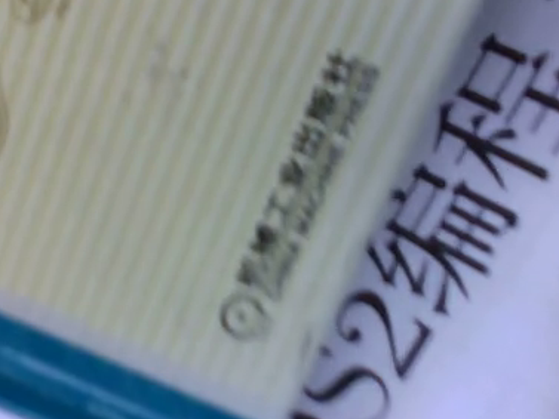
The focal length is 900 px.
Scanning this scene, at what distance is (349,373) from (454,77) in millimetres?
50

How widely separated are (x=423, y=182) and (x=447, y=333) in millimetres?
24

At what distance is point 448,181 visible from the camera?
14.1 cm

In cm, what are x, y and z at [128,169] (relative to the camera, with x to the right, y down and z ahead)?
(-2.2, -0.6, 13.1)

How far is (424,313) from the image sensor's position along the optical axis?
0.14m

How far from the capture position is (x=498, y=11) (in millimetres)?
139

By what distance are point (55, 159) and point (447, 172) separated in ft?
0.20

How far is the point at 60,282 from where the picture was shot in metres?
0.14

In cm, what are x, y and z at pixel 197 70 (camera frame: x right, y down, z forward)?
(-1.1, -1.9, 12.7)

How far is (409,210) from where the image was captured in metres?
0.14

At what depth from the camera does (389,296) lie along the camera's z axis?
14.5cm

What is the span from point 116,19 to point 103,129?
0.051 feet

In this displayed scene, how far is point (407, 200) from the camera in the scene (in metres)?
0.14

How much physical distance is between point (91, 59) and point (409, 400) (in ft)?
0.23

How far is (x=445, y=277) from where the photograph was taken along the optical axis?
5.56 inches

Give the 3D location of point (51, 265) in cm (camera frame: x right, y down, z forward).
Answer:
(-3.5, 0.9, 13.7)

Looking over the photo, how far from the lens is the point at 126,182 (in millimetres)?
132
